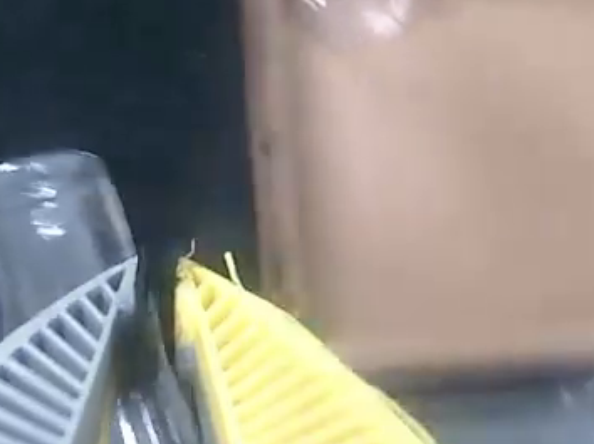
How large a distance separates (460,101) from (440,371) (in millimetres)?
107

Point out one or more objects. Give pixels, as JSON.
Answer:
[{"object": "clear bottle", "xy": [26, 223]}]

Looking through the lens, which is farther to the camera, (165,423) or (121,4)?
(121,4)

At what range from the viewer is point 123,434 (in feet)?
0.587

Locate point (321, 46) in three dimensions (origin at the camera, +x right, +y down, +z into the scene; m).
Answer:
(0.008, -0.061, 0.261)

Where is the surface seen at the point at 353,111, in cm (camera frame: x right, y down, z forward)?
(1.9, -3.7, 25.5)

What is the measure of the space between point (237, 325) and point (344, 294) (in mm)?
118

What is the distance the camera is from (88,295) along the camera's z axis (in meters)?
0.121

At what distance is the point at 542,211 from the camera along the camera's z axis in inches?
9.99

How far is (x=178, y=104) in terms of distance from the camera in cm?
24.7

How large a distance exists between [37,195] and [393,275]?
10.9 centimetres

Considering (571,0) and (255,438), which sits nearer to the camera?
(255,438)

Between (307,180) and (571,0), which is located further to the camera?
(571,0)

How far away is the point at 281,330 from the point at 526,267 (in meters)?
0.149

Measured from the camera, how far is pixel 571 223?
254mm

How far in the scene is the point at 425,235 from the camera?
9.61 inches

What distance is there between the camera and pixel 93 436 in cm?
10.4

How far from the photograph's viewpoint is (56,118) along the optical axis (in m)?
0.239
